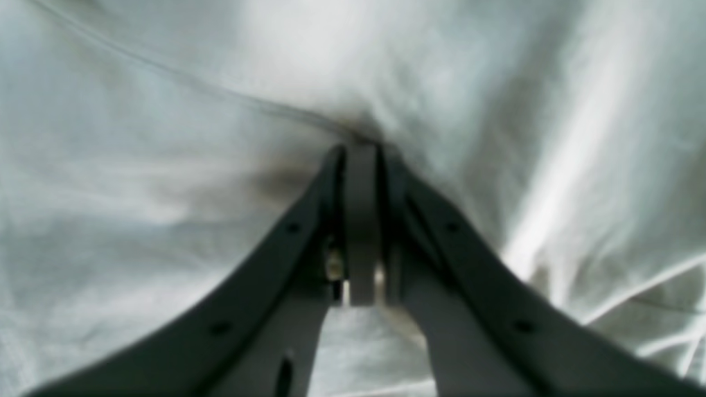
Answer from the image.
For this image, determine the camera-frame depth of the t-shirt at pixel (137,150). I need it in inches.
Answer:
4.7 inches from the camera.
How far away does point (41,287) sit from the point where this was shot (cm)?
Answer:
Looks like 13.6 centimeters.
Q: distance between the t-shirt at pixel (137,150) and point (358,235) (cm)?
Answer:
7.7 centimeters
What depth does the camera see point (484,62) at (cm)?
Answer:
Somewhere near 10.6 centimeters.
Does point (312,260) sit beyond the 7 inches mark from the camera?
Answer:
no
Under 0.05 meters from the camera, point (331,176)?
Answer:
no
